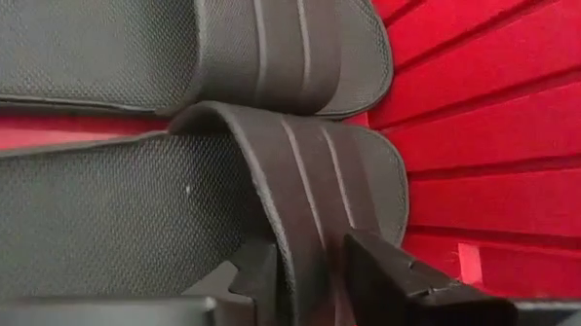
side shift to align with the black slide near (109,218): Left: 78 mm.
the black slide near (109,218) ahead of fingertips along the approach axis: 14 mm.
